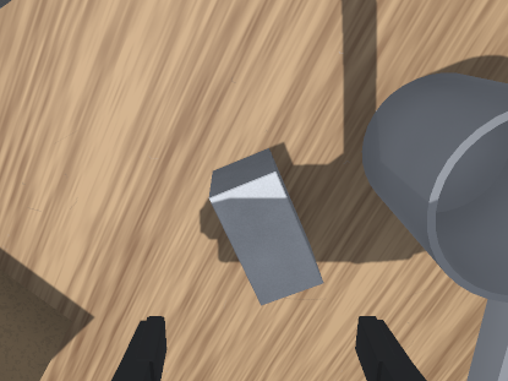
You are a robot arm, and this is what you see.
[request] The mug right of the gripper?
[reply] Yes
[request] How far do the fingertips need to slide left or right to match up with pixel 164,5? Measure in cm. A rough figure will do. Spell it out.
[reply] Four centimetres to the left
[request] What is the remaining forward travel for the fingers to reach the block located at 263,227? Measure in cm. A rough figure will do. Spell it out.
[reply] Four centimetres
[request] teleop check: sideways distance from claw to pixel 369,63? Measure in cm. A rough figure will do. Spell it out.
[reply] Six centimetres to the right
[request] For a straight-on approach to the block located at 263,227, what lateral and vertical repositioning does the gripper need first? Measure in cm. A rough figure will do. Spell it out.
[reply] Zero centimetres to the right, two centimetres up
